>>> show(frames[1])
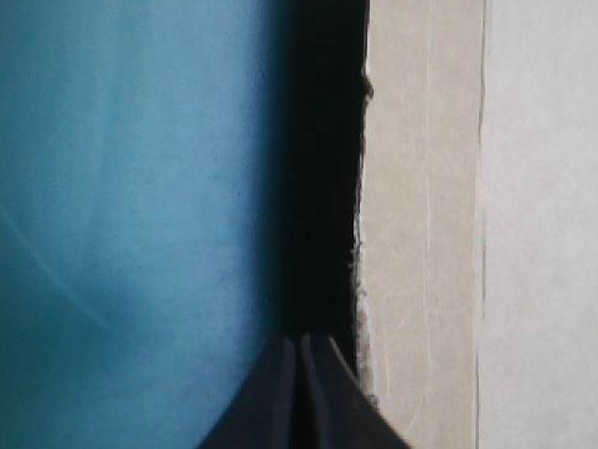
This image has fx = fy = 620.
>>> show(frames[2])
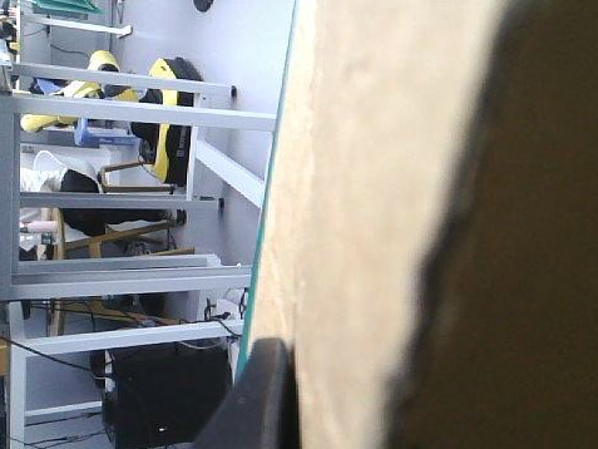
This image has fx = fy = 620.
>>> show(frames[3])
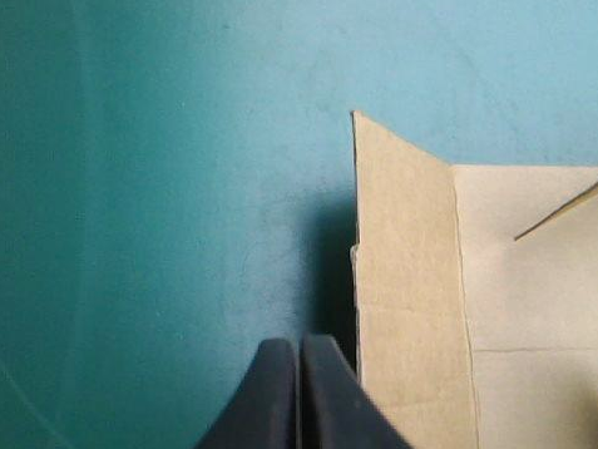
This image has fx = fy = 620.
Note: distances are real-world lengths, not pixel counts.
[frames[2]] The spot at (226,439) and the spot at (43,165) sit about 366 cm from each other.
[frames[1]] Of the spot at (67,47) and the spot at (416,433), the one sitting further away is the spot at (416,433).
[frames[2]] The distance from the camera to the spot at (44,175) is 338 cm.
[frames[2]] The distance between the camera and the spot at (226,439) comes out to 8 cm.
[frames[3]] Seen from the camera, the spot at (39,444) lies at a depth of 26 cm.
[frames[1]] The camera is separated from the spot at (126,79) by 21 cm.
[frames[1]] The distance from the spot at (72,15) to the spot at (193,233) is 8 cm.
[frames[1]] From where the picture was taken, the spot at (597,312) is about 29 cm away.
